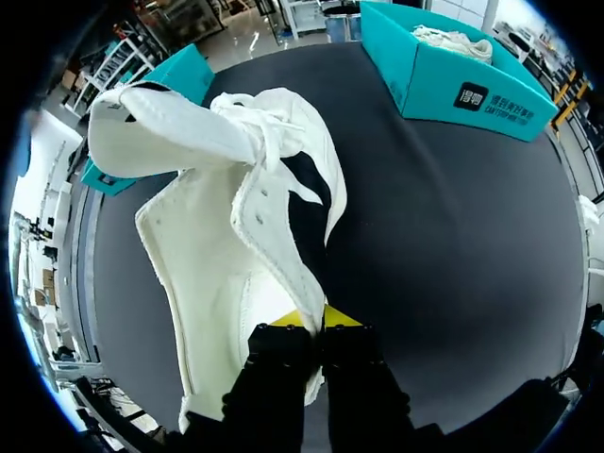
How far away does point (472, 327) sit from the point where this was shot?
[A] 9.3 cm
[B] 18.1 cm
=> [B] 18.1 cm
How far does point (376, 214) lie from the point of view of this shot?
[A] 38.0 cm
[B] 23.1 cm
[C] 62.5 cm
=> [B] 23.1 cm
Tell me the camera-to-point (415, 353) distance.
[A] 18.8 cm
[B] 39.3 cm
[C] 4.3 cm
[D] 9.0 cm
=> [A] 18.8 cm
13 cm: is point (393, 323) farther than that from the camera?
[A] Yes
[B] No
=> [A] Yes
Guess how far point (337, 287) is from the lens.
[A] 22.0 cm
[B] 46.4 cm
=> [A] 22.0 cm
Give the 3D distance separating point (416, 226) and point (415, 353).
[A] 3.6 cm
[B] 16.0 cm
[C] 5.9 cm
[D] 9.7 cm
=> [B] 16.0 cm
